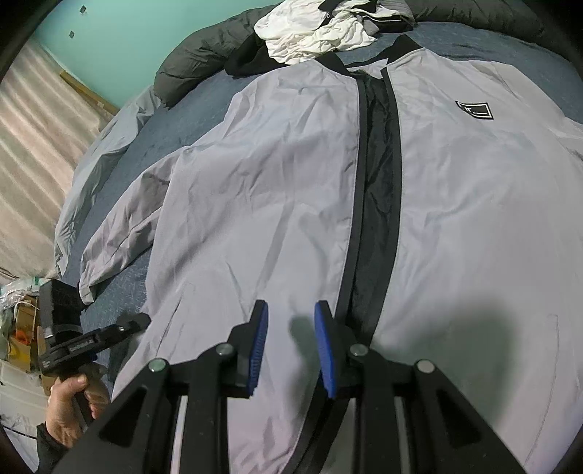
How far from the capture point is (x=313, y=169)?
0.623ft

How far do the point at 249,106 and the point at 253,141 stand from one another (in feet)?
0.41

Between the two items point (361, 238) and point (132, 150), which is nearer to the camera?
point (361, 238)

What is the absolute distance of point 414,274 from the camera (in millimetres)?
125

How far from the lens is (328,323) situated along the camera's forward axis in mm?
98

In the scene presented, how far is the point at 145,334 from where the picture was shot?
0.20 meters

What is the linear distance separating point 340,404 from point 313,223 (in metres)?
0.14

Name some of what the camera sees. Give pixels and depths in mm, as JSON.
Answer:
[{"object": "grey jacket", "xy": [292, 175], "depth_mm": 198}, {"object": "bed", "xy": [203, 94], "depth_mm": 580}]

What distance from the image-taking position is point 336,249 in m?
0.17

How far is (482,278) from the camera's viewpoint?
0.327 feet

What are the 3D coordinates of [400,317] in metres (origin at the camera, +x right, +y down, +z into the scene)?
(0.066, 0.041, 0.119)

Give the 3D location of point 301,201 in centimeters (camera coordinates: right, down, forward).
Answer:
(0.9, -4.2, 19.1)

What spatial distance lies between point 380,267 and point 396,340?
52 millimetres

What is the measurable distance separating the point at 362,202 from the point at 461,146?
10.9 cm

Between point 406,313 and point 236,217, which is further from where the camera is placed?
point 236,217

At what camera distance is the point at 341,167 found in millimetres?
180

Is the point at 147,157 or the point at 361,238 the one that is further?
the point at 147,157

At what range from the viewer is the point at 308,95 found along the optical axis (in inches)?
8.86
